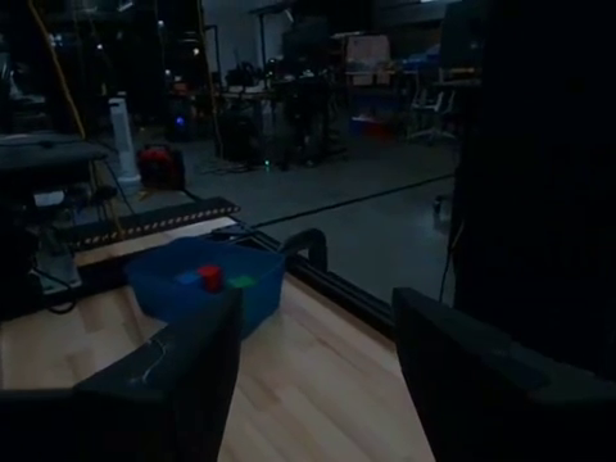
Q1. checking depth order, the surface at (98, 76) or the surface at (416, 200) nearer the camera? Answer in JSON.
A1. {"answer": "surface at (416, 200)"}

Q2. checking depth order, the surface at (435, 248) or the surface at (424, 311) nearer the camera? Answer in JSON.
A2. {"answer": "surface at (424, 311)"}

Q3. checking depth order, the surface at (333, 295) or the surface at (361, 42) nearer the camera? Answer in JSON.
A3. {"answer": "surface at (333, 295)"}

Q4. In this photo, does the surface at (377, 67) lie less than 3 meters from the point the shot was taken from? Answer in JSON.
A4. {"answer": false}

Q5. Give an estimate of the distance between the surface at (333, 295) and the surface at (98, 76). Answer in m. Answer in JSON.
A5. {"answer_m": 5.13}

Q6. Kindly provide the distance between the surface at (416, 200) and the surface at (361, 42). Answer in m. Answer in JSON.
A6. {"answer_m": 2.91}

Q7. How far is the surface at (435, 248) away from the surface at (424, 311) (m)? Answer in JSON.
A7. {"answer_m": 2.74}

